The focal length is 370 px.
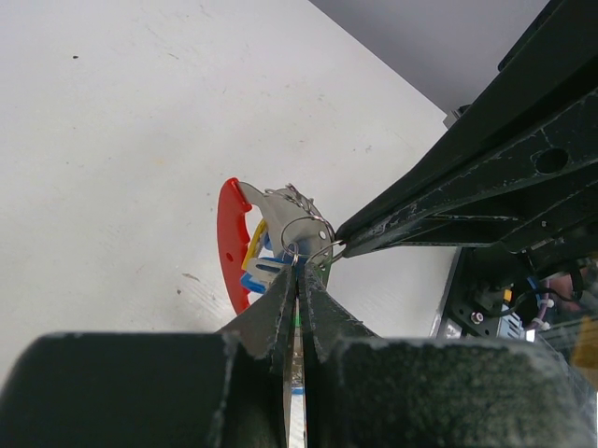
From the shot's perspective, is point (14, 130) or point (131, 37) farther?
point (131, 37)

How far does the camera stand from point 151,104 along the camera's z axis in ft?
1.231

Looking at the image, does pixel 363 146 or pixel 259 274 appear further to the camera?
pixel 363 146

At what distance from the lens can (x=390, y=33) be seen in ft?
2.057

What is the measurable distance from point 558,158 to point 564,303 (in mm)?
516

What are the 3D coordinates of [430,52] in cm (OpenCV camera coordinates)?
(22.3, -29.8, 61.8)

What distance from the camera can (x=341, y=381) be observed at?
0.032m

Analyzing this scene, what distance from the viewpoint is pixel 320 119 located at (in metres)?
0.473

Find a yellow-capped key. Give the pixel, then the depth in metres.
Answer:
(253,250), 0.190 metres

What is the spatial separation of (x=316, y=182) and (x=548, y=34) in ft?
1.031

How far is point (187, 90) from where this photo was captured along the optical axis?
40.3 centimetres

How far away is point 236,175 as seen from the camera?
0.379 meters

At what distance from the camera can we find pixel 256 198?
185 mm

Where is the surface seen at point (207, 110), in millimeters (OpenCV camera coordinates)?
(-101, -129, 402)

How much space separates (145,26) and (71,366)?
484 mm

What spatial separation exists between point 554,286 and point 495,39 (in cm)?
38.2

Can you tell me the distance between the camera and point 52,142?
12.39 inches

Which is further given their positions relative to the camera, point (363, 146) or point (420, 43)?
point (420, 43)
